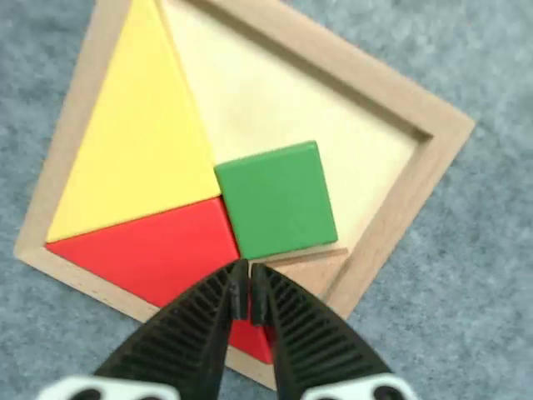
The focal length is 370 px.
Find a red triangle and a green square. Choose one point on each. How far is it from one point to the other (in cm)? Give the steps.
Red triangle: at (159, 254), depth ≈ 13.6 cm
Green square: at (276, 199), depth ≈ 12.9 cm
Difference across the image ≈ 4.7 cm
Depth difference = 13.6 − 12.9 = 0.7 cm
Straight-line distance = √(difference across the image² + depth difference²) = √(4.7² + 0.7²) = 4.8 cm
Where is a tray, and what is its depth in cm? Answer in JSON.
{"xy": [435, 157], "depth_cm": 12.4}
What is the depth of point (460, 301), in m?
0.146
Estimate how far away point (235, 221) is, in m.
0.131
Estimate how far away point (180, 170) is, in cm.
12.8
